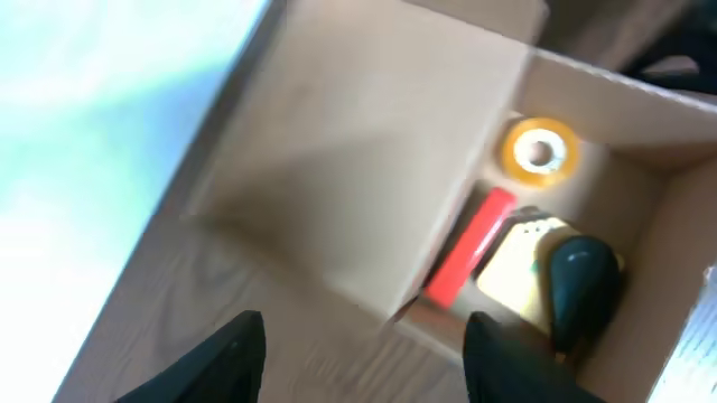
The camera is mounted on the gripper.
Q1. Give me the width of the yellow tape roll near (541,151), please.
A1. The span of the yellow tape roll near (541,151) from edge to edge is 2.3 inches.

